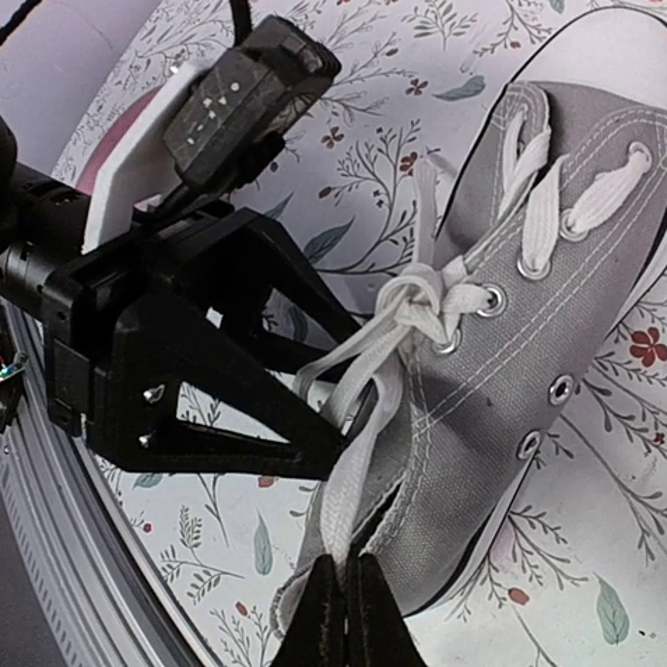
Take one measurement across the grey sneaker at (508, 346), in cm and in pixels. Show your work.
Actual size ≈ 5.9 cm
Endpoints: (396, 276), (574, 388)
Apparent size = √((574 − 396)² + (388 − 276)²) = 210 px
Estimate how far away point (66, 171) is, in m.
0.501
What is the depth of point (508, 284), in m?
0.123
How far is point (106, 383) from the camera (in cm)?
12.5
